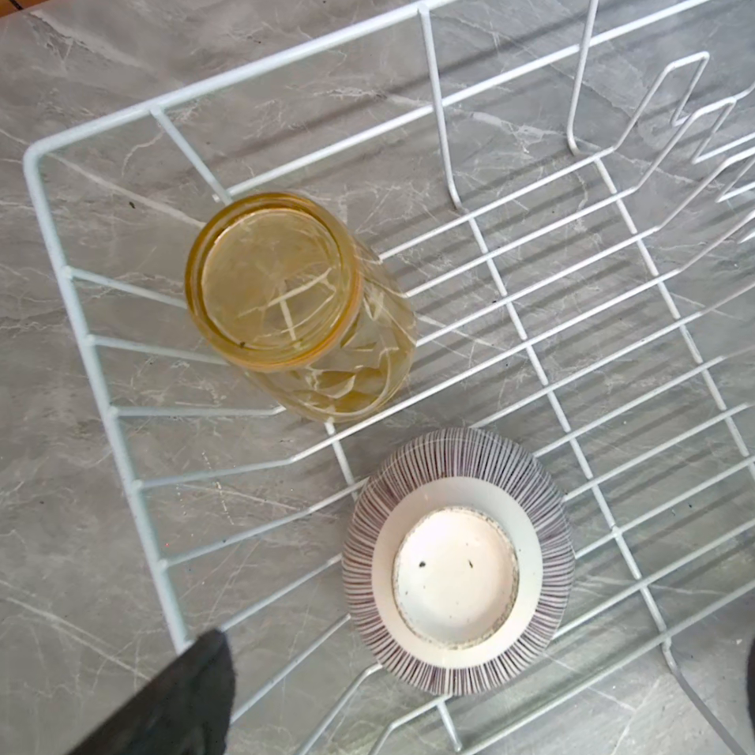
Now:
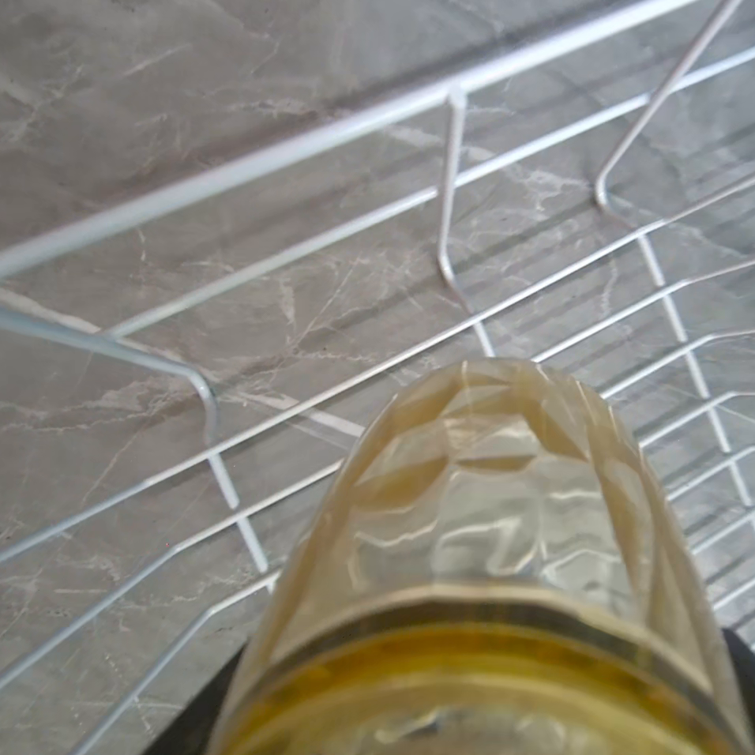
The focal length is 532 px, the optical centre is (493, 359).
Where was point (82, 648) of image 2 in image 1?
[188, 445]
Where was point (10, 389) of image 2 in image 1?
[163, 268]
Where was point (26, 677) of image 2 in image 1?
[150, 462]
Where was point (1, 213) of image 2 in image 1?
[171, 161]
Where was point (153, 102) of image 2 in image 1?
[267, 94]
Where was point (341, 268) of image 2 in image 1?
[381, 192]
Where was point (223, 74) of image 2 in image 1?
[311, 75]
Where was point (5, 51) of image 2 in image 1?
[184, 70]
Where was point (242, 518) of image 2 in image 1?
hidden
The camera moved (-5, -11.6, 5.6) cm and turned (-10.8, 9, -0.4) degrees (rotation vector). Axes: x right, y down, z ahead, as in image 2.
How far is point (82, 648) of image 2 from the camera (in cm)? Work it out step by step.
In image 1: (188, 445)
Lens distortion: small, but non-square pixels can throw off triangulation
Depth by eye ≈ 20.8 cm
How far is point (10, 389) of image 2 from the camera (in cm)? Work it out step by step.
In image 1: (163, 268)
Lens distortion: small
Without the rotation = (163, 268) rotated by (10.8, -9, 0.4) degrees = (10, 137)
Parallax in y = 137 − 389 = -252 px
Pixels from centre = 137 − 359 = -222 px
Depth = (focal length × move down − pixels from centre × move ahead) / parallax = (532 × (-11.6) − (-222) × 5.6) / (-252) = (-6171.2 − (-1243.2)) / (-252) = -4928 / (-252) = 19.6 cm
